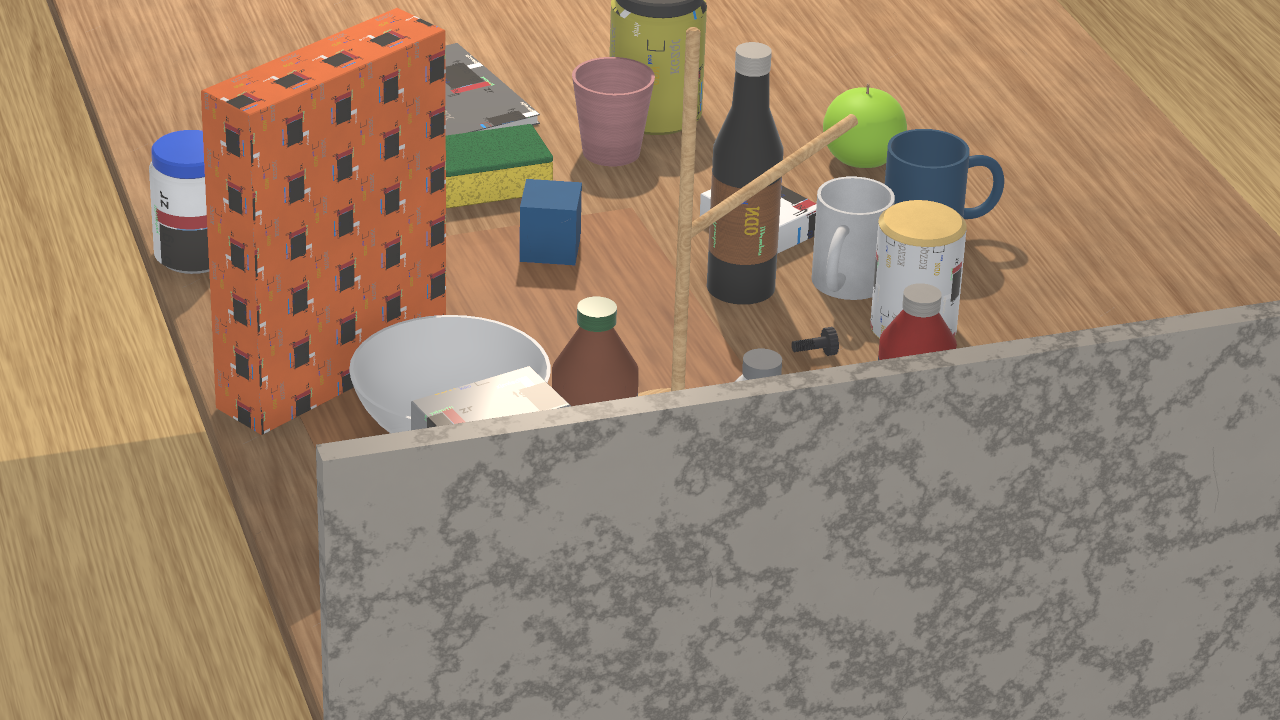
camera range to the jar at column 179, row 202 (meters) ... 2.80
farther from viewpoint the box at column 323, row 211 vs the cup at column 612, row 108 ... cup
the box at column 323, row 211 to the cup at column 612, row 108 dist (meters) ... 0.48
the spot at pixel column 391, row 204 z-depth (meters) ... 2.64
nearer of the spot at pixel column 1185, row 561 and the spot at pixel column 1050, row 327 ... spot at pixel column 1185, row 561
